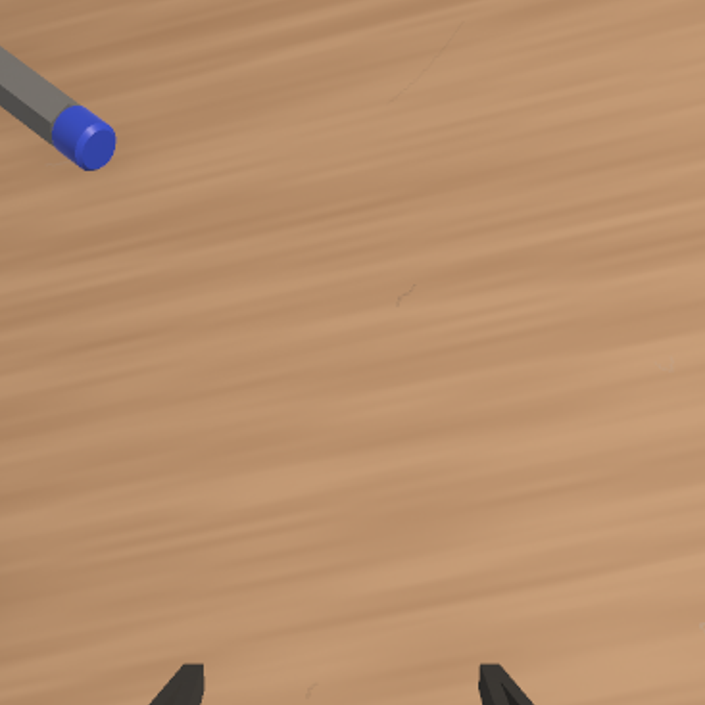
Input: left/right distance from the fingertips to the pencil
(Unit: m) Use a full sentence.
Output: The left/right gap between the gripper fingers and the pencil measures 0.072 m left.
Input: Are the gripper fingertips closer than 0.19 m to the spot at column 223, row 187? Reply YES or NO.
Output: YES.
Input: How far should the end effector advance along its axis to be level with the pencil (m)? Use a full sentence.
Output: Looking down the gripper's axis, the fingertips are behind the pencil by 0.077 m.
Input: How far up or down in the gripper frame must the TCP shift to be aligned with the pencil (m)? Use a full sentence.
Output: Measured in the wrist cam image, the pencil's vertical distance from the end effector's aim line is 0.096 m up.
